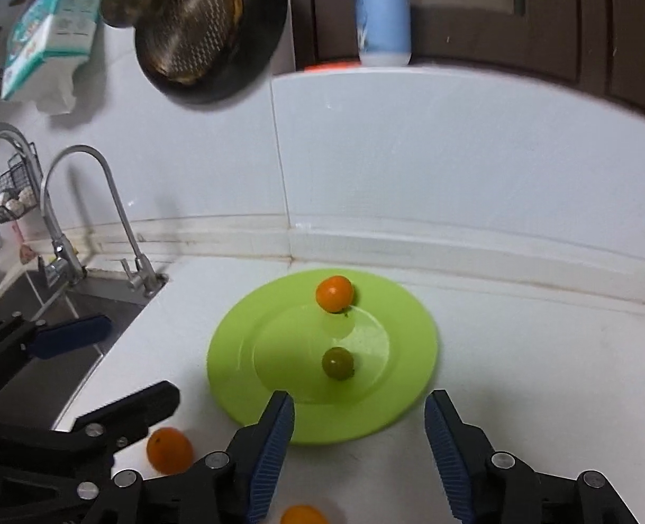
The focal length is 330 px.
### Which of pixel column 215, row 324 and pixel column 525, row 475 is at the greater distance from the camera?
pixel column 215, row 324

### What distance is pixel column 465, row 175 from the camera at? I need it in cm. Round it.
33

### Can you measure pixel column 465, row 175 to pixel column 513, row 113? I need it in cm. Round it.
9

